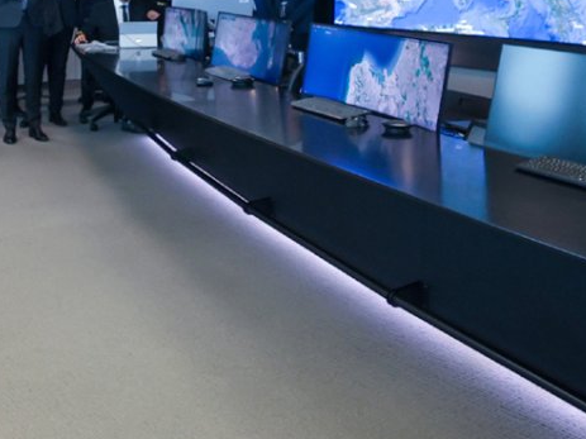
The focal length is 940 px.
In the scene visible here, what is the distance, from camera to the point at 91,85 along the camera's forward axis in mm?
7269

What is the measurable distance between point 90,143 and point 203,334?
353 cm

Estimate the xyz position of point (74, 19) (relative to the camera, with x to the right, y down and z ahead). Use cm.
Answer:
(-168, -153, 700)

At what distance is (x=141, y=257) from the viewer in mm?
3933

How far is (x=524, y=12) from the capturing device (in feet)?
22.0

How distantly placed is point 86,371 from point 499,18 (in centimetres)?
495

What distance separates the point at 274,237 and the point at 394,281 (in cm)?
131

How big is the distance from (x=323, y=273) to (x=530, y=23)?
3.66 meters

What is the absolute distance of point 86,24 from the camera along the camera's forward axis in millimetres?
7313

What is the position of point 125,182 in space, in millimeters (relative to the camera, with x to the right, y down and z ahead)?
(-950, -209, 5231)

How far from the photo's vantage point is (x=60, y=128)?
6.95 metres

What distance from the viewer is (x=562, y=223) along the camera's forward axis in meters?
2.25

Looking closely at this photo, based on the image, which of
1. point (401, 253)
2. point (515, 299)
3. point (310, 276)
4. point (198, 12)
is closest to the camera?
point (515, 299)

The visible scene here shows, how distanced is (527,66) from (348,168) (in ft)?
2.03

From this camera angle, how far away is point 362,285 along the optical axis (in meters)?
3.36

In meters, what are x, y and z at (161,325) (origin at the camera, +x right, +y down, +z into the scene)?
(-0.46, 0.36, 3.21)

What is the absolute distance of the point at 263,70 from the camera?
4.81 metres

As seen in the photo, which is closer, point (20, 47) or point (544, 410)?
point (544, 410)

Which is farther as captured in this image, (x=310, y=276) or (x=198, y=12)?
(x=198, y=12)

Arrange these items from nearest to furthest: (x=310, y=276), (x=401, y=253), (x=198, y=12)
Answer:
(x=401, y=253)
(x=310, y=276)
(x=198, y=12)

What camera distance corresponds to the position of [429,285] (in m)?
2.76

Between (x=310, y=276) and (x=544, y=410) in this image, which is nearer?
(x=544, y=410)

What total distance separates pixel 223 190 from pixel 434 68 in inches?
51.3
